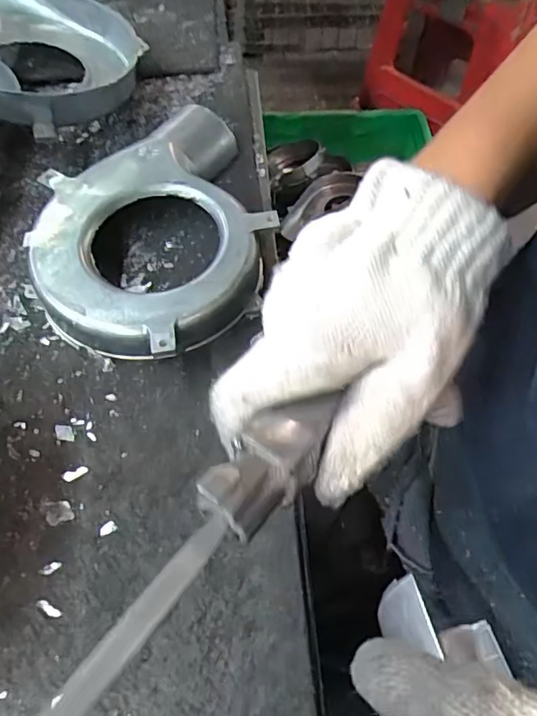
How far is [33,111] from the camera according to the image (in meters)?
0.372

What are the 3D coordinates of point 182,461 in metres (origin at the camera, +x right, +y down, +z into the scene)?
(-0.047, 0.057, 0.299)

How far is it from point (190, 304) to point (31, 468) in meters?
0.125

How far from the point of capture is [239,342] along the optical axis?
0.333m

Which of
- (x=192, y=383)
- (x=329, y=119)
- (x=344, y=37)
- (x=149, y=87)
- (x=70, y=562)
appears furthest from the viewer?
(x=344, y=37)

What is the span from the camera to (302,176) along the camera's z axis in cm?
105.8

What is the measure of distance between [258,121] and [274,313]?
28.5 centimetres

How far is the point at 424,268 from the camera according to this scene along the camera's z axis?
197 mm

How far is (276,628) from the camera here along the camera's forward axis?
255 mm

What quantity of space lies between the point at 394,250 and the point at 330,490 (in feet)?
0.299

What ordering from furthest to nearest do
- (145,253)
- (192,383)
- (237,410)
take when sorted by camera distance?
(145,253) → (192,383) → (237,410)

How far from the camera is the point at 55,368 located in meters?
0.330

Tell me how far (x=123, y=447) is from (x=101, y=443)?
0.50 inches

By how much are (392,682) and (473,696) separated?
0.019 m

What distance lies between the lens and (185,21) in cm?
47.5

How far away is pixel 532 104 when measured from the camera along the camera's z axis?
9.62 inches

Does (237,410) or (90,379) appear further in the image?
(90,379)

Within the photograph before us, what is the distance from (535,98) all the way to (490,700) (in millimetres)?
239

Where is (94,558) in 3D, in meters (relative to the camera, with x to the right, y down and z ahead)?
(-0.088, 0.101, 0.274)

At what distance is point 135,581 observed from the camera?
0.266 m

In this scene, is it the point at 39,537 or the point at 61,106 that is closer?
the point at 39,537

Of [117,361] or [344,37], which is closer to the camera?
[117,361]

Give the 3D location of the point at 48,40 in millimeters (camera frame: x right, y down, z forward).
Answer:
(-183, -265, 455)
